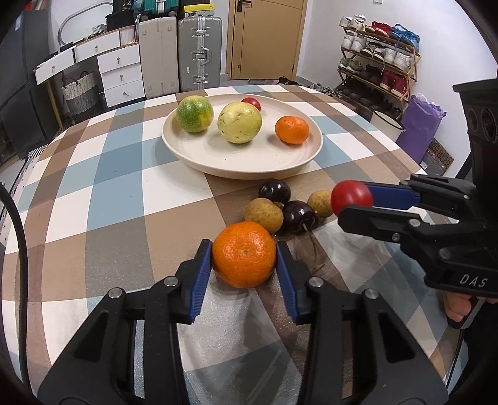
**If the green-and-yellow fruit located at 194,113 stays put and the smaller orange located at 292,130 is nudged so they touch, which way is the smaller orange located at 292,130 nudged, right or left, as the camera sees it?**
Left.

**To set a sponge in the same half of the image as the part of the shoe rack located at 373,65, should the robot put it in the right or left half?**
Right.

